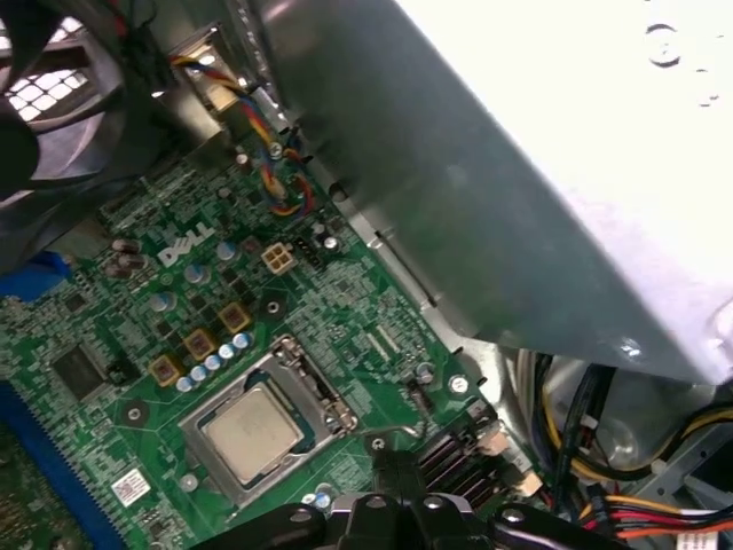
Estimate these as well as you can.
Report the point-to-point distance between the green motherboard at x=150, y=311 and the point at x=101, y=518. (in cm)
8.9
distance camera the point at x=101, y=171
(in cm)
14.6
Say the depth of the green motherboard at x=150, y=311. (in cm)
19.9
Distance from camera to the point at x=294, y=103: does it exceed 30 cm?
No
